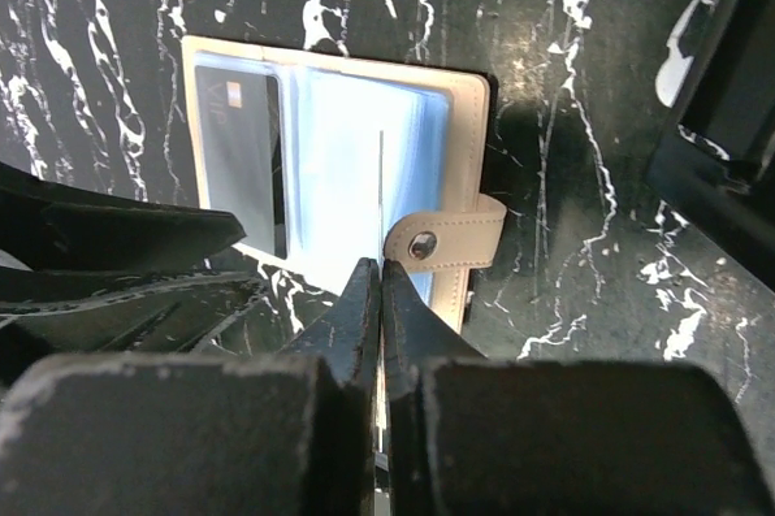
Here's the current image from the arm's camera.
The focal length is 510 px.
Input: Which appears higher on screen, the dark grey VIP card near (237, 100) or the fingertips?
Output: The dark grey VIP card near (237, 100)
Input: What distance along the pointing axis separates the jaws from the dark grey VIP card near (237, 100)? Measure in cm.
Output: Roughly 10.6 centimetres
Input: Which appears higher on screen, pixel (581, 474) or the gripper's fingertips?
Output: The gripper's fingertips
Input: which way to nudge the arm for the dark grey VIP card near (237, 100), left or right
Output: Left
